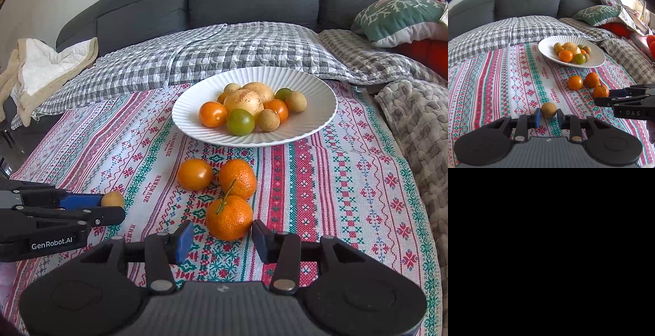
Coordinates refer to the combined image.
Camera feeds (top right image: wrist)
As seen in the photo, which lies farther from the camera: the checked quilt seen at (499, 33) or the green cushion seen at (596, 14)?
the green cushion
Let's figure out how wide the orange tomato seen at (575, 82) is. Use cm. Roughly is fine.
~4 cm
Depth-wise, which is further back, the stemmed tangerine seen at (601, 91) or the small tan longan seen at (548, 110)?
the stemmed tangerine
